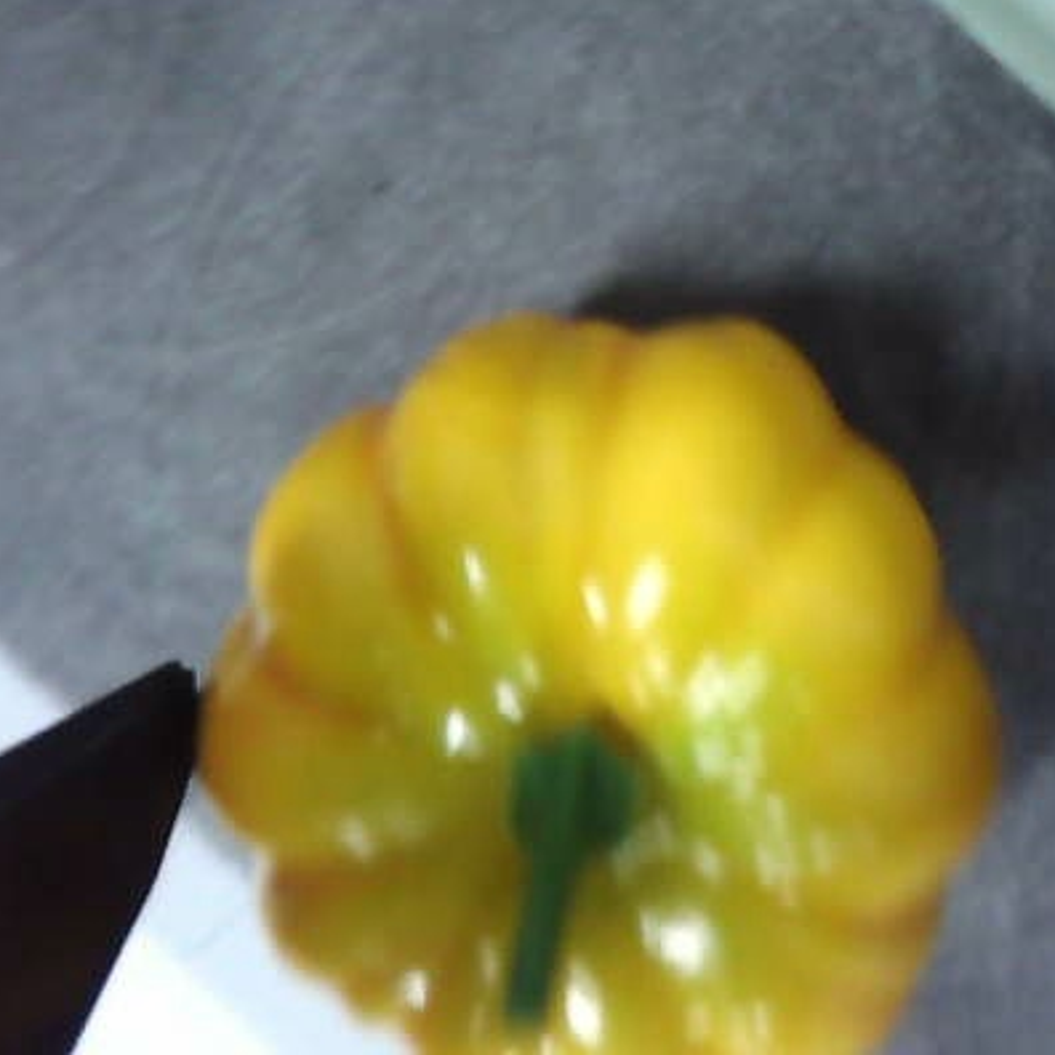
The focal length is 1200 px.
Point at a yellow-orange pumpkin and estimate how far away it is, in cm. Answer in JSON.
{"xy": [595, 670], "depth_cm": 11.0}
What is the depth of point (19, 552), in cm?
17.4
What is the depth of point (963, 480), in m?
0.153
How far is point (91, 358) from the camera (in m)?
0.169
